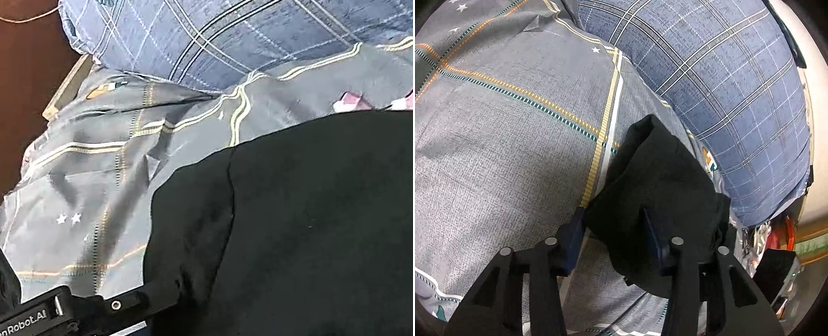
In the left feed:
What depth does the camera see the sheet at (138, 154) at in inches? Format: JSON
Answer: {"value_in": 20.1}
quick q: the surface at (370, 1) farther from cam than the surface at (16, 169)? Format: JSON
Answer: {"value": false}
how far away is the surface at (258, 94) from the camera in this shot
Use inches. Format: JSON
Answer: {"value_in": 14.6}
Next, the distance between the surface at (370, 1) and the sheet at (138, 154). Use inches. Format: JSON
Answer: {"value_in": 13.9}
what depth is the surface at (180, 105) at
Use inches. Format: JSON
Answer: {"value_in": 21.8}
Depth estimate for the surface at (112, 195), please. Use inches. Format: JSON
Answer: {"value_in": 19.4}
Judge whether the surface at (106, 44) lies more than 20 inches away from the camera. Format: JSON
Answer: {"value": true}
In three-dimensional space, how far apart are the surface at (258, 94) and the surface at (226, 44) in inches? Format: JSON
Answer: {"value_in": 4.2}
